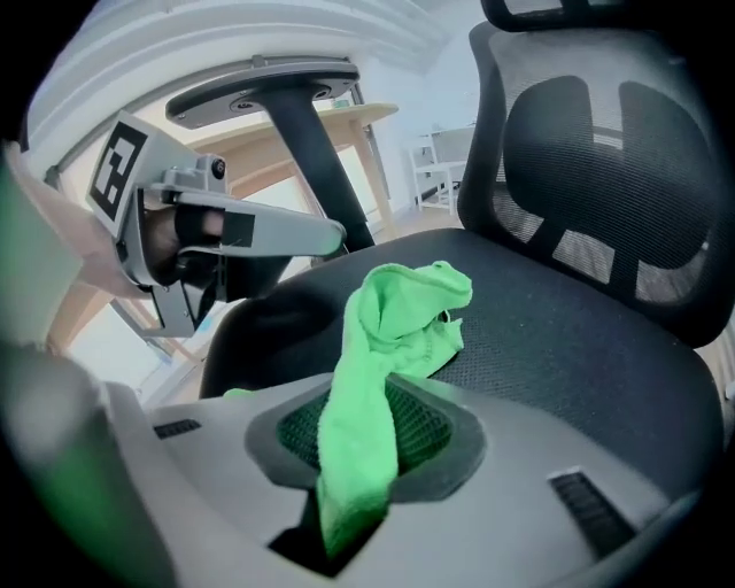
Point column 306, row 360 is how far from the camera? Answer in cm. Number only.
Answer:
13.1
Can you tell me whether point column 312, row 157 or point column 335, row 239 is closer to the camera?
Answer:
point column 335, row 239
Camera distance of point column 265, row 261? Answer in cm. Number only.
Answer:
12.2
